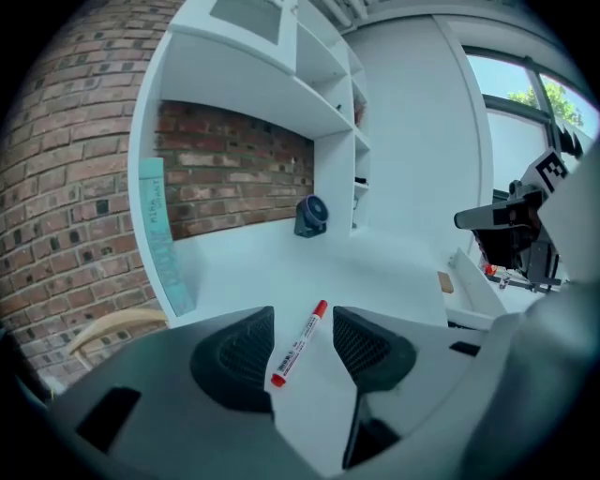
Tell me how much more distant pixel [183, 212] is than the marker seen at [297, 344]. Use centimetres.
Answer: 22.4cm.
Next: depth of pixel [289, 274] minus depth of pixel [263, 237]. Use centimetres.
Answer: -23.3cm.
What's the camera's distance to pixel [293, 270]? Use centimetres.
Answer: 35.5cm.
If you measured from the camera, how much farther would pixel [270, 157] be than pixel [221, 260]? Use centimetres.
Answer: 20.4cm.
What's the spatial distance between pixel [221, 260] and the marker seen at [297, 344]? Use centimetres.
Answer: 34.9cm.
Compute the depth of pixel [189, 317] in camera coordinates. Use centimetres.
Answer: 17.9cm.
